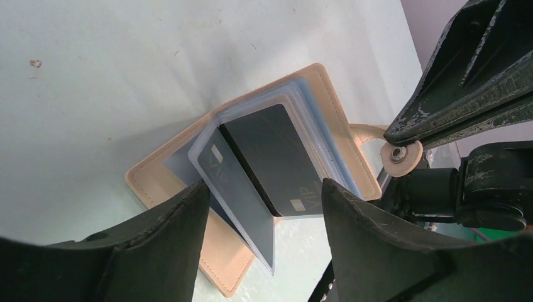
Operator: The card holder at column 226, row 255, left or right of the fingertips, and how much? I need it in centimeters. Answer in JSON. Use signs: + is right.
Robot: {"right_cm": -2.7}
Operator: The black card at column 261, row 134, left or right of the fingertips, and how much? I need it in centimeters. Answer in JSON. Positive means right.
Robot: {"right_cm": -0.2}
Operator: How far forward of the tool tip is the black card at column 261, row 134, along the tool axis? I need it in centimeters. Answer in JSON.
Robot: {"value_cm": 3.4}
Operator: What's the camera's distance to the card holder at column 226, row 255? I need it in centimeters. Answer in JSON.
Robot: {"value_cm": 18.7}
